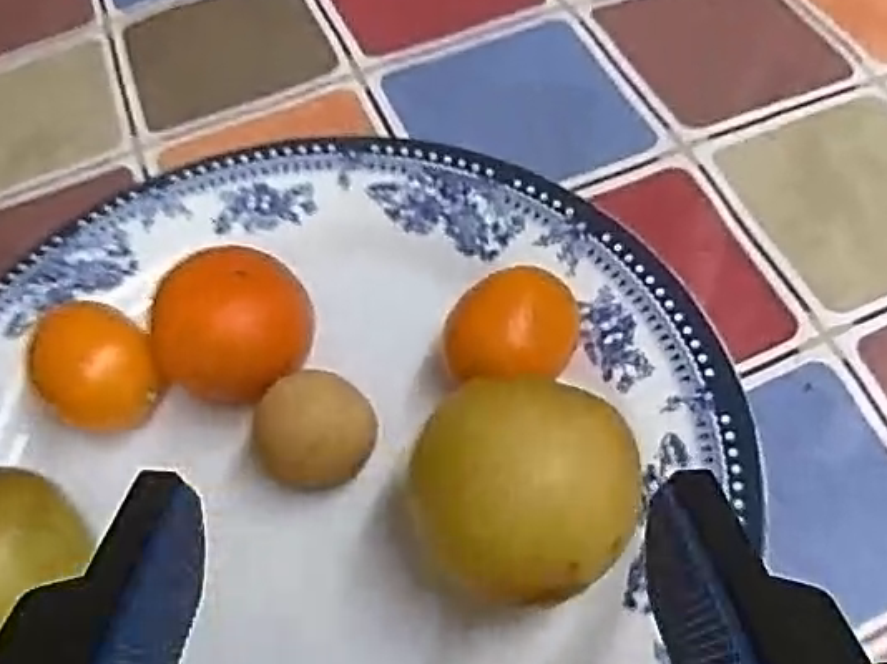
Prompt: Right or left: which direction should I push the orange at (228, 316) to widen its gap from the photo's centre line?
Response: left

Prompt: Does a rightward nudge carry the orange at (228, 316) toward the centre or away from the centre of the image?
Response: toward the centre

